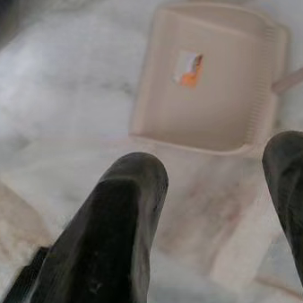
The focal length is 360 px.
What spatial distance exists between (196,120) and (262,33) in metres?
0.207

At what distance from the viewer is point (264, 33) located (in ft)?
2.199

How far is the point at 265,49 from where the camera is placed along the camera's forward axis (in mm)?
669

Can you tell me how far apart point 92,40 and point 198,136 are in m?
0.263

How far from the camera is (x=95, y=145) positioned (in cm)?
66.8

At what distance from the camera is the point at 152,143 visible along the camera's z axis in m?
0.671

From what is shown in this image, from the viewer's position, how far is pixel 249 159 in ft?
2.231

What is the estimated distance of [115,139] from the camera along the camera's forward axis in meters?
0.669

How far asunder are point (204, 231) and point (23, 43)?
1.577 feet

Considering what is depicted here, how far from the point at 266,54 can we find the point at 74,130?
0.383 m

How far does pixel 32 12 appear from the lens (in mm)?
655

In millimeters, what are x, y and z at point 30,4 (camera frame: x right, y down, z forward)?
(-221, -267, 654)

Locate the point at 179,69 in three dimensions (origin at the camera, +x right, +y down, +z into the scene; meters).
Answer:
(0.053, -0.152, 0.665)

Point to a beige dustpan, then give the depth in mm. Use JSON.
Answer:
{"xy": [211, 76], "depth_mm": 666}

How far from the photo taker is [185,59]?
26.19 inches
